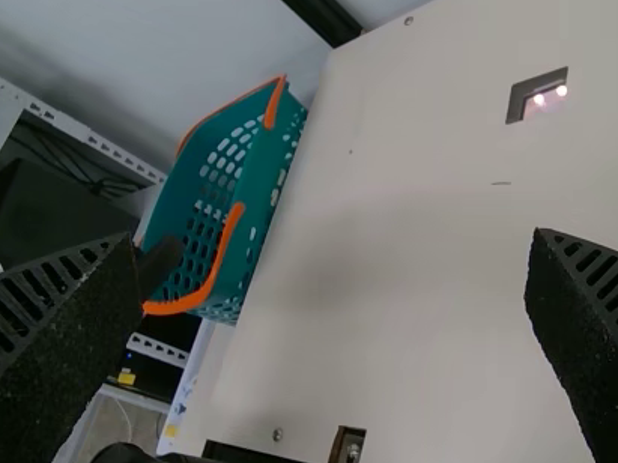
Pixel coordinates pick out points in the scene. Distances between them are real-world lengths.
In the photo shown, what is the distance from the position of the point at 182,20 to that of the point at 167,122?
385 millimetres

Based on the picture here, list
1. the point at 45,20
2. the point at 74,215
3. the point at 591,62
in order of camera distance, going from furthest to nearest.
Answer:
the point at 74,215
the point at 45,20
the point at 591,62

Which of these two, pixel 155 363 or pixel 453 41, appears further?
pixel 155 363

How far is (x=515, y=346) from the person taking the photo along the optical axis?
0.457 metres

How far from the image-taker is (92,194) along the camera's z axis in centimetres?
143.1

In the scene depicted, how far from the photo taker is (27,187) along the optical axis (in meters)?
1.362

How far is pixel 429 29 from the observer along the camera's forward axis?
0.765m

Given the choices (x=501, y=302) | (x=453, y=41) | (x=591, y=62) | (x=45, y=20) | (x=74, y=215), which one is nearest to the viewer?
(x=501, y=302)

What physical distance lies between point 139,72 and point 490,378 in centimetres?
104.3

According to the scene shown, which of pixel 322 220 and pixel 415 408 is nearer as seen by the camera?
pixel 415 408

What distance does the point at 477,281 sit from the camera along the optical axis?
1.693 feet

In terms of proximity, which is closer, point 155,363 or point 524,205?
point 524,205

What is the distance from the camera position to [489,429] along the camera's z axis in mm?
441

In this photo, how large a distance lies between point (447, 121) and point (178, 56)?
694mm

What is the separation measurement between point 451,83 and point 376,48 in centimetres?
20.2

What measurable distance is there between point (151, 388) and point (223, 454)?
0.942 meters

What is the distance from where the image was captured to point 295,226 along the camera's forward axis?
78.8 centimetres

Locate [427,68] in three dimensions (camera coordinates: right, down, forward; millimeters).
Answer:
(148, -201, 727)

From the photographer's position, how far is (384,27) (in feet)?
2.802

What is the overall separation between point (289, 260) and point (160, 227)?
1.072 feet

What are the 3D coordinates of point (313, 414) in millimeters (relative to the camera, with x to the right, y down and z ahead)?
(5, 187, 597)

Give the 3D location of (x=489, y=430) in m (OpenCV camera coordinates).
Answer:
(0.140, 0.155, 0.440)

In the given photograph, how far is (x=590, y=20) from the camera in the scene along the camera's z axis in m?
0.556
